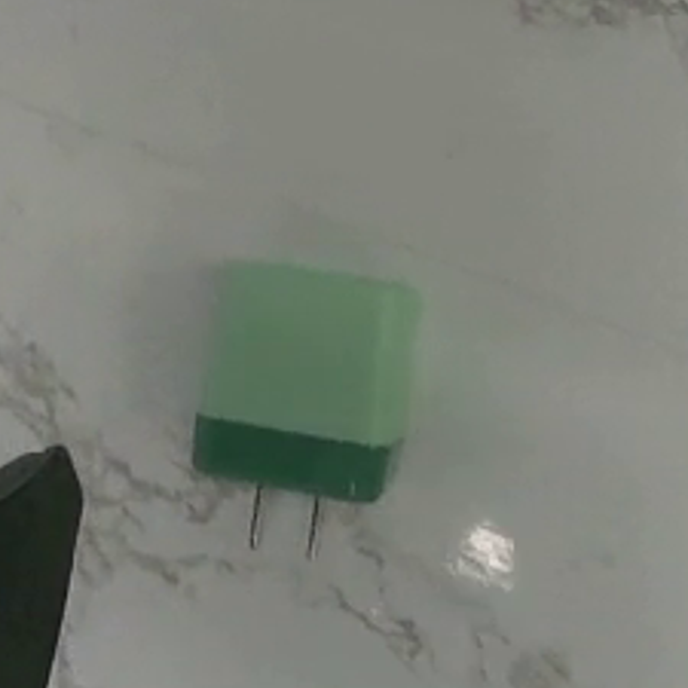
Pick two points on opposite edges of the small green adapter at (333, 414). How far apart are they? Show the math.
Physical size ≈ 4.1 cm
Edge pixels: (206, 393), (406, 426)
Size in the image = √((406 − 206)² + (426 − 393)²) = 203 px
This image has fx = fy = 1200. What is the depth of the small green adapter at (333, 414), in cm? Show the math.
Distance = focal length × physical size ÷ size in the image = 1200 × 4.1 ÷ 203 = 24.2 cm
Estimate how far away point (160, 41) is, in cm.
26.7
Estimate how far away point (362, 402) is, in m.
0.238
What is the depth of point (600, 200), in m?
0.255
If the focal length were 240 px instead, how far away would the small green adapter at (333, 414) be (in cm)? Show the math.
Distance = focal length × physical size ÷ size in the image = 240 × 4.1 ÷ 203 = 4.8 cm
